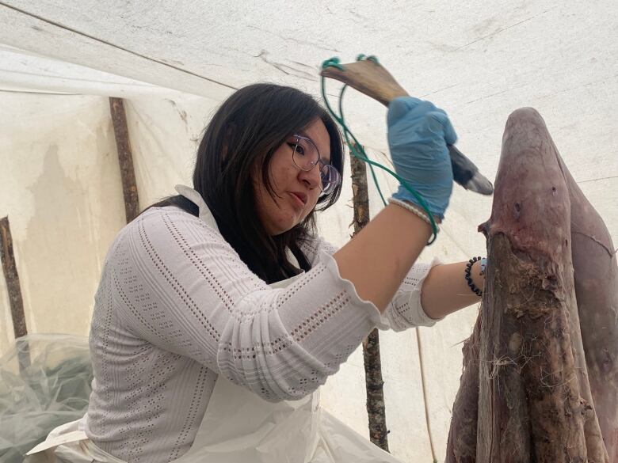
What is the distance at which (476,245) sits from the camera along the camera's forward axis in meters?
2.21

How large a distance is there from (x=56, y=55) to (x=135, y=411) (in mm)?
1449

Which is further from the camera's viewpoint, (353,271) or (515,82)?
(515,82)

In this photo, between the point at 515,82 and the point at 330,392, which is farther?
the point at 330,392

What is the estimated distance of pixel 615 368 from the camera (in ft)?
3.03

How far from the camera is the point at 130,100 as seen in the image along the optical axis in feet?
14.5

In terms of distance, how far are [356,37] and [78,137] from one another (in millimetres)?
3530

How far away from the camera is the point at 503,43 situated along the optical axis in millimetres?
1300

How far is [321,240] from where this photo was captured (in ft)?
5.51

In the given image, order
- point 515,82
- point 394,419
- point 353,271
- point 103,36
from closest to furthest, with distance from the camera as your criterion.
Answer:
1. point 353,271
2. point 515,82
3. point 103,36
4. point 394,419

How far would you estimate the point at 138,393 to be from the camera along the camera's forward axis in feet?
3.73

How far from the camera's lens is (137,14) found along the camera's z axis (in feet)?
4.86

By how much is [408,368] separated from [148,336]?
218cm

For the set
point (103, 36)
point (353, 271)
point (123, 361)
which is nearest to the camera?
point (353, 271)

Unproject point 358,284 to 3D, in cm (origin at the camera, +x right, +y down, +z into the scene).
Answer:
(7, 8, 80)

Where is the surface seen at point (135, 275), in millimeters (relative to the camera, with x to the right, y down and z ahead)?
(-312, 79, 958)

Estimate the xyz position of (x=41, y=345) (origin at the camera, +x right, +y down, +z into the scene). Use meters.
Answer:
(-1.60, 0.68, 3.17)

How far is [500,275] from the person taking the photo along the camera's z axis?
826mm

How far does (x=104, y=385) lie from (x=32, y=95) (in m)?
3.31

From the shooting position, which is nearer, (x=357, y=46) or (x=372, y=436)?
(x=357, y=46)

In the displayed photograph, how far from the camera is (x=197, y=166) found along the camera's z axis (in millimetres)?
1298

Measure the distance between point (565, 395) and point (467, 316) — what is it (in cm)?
180

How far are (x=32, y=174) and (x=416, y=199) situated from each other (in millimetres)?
3942
